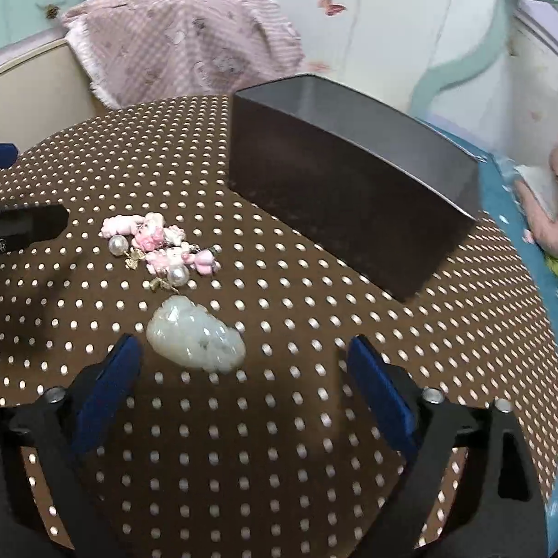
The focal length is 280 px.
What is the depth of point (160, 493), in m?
0.079
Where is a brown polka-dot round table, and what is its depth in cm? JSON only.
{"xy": [244, 444], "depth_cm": 9.6}
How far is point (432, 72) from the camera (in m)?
0.875
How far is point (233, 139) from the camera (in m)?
0.157
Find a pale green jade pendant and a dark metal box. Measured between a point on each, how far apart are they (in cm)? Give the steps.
Pale green jade pendant: pixel (197, 339), depth ≈ 11.6 cm
Dark metal box: pixel (349, 183), depth ≈ 12.3 cm
Gap in the image plane ≈ 9.9 cm
Depth gap = 12.3 - 11.6 = 0.7 cm
Straight-line distance = sqrt(gap in the image plane^2 + depth gap^2) = sqrt(9.9^2 + 0.7^2) = 9.9 cm
